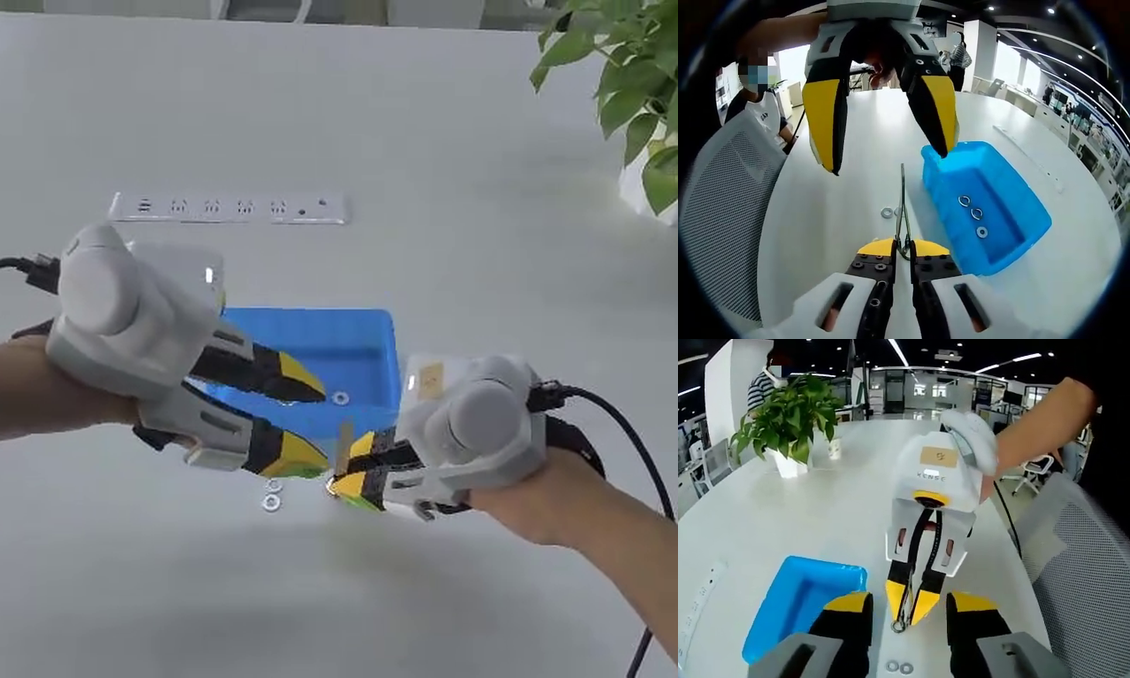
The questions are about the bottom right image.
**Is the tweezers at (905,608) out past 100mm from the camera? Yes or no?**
Yes.

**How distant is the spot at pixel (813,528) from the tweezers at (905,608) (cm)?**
~26.3cm.

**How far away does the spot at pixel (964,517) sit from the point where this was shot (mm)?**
~173mm.

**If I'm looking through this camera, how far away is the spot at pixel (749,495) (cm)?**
~47.1cm.

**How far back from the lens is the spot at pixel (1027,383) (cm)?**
~422.0cm.

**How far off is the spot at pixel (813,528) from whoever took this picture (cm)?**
~35.0cm.

